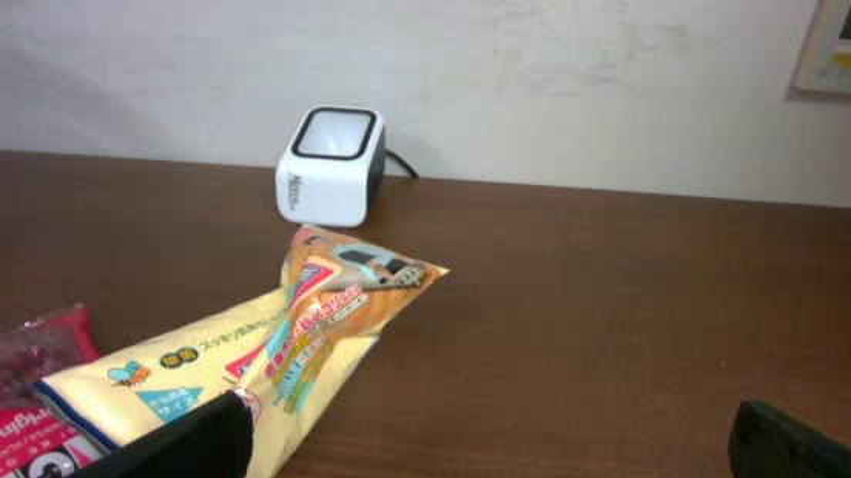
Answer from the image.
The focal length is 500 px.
Does the end effector have to travel left to line up with the yellow packet? Write 1 for yes and 0 for no.
Answer: 1
how far ahead of the gripper tips is the yellow packet along its axis
Answer: 16.0 cm.
